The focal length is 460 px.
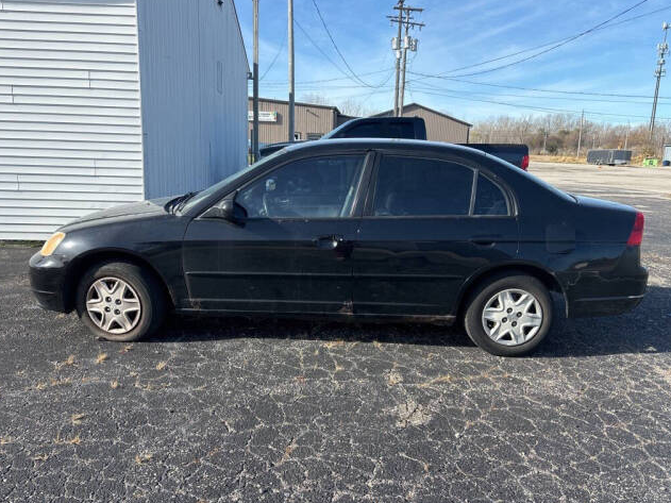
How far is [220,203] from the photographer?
350 cm

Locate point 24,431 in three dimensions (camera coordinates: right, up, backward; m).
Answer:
(-1.72, -1.00, -2.54)

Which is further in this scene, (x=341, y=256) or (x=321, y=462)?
(x=341, y=256)

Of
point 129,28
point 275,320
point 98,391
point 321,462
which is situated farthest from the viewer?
point 129,28

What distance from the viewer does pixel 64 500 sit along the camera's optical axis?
81.3 inches

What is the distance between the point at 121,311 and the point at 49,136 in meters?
4.92

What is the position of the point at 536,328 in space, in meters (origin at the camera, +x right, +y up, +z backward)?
(1.55, -0.59, -3.51)

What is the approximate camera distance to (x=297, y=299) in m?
3.54

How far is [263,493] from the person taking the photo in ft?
7.02

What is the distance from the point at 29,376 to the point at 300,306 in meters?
1.92

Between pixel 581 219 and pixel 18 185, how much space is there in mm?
7761

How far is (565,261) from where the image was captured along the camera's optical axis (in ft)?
11.2

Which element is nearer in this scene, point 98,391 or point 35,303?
point 98,391

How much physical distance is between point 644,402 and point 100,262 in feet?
13.3

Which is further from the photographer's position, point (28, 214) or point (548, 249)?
point (28, 214)

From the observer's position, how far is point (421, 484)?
2227 mm

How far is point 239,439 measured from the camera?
252 centimetres

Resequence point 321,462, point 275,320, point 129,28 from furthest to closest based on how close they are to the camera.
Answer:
point 129,28 → point 275,320 → point 321,462

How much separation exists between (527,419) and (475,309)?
0.94 m

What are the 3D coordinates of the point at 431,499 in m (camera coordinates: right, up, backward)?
(0.45, -1.16, -2.13)

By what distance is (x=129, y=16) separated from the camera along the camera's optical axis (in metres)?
6.90

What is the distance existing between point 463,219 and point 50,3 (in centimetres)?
699

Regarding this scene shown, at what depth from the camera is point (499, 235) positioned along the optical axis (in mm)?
3400
